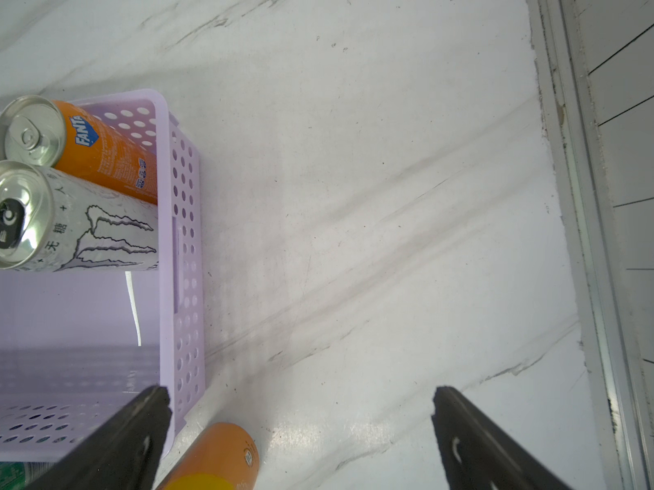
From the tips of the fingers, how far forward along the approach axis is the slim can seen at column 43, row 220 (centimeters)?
6.9 cm
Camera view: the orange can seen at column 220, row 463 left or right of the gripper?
left
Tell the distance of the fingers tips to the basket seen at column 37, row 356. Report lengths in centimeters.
35.1 cm
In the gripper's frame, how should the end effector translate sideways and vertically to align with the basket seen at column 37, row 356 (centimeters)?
28.4 cm to the left, 14.3 cm down
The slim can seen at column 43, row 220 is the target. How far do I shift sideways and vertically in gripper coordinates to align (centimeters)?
13.5 cm to the left, 3.5 cm up
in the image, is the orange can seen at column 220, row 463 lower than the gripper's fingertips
yes
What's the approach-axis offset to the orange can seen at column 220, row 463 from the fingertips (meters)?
0.052 m
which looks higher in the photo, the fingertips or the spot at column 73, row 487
the fingertips
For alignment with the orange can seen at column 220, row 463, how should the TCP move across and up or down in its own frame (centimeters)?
6.2 cm to the left, 14.0 cm down
